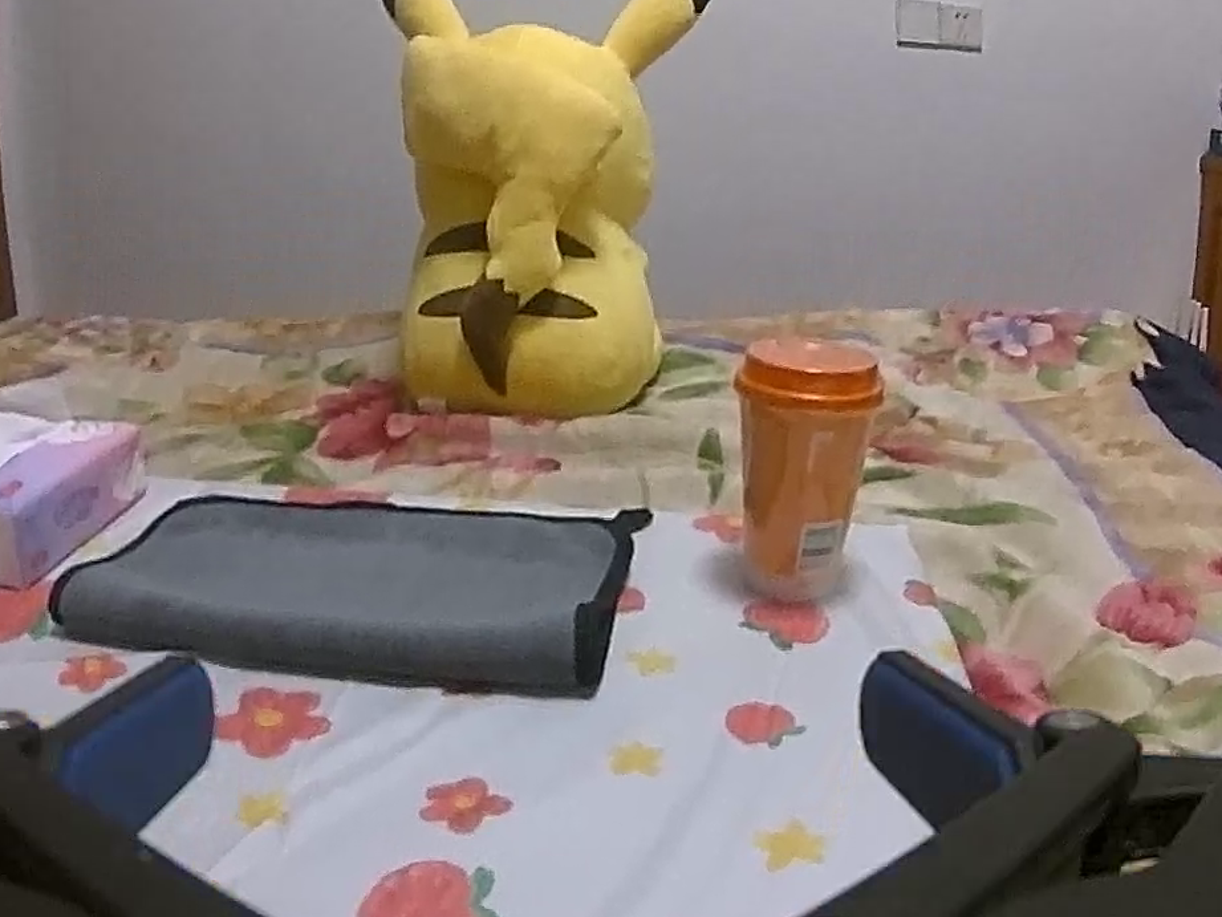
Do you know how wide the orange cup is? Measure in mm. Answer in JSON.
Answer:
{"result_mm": 65}
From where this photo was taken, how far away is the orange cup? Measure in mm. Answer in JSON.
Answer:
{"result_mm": 489}
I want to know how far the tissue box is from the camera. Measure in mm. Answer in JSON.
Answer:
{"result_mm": 518}
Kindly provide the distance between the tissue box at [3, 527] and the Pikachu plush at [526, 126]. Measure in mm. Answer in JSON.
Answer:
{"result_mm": 508}
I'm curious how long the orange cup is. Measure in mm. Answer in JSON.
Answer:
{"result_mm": 142}
